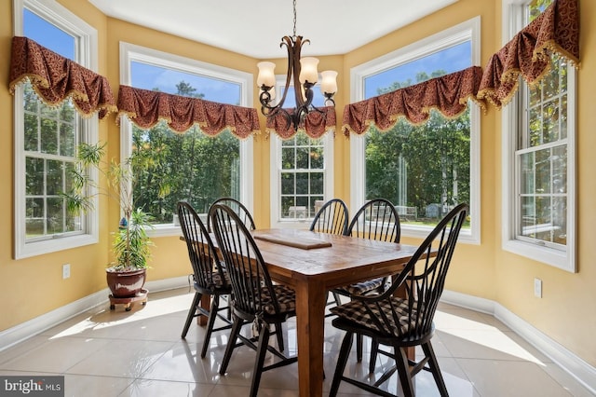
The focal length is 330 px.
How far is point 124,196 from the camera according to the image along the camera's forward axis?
11.3ft

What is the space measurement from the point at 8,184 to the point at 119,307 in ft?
4.64

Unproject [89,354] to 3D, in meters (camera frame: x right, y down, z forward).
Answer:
(-1.43, 1.07, 2.26)

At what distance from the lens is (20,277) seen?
2.49m

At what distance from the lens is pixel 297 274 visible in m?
1.49

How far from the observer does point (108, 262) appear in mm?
3422

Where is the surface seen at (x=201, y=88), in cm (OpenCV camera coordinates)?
(-120, -137, 408)

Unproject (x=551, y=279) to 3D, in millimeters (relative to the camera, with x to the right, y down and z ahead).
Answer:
(1752, 556, 2268)

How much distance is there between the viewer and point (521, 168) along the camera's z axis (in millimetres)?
2752

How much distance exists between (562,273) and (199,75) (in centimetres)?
405

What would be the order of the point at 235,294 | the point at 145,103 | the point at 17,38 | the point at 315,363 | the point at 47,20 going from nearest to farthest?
1. the point at 315,363
2. the point at 235,294
3. the point at 17,38
4. the point at 47,20
5. the point at 145,103

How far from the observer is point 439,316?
2971mm

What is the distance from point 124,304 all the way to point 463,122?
3.72m

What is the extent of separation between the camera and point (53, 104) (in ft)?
8.68

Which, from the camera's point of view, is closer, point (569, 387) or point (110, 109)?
point (569, 387)

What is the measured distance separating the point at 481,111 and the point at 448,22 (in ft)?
3.22

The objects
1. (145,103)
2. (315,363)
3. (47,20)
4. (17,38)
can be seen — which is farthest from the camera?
(145,103)

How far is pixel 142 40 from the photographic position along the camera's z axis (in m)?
3.57

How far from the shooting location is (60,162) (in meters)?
2.96

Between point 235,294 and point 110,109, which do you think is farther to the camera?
point 110,109

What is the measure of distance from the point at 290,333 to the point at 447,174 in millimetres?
2247

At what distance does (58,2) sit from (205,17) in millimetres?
1249
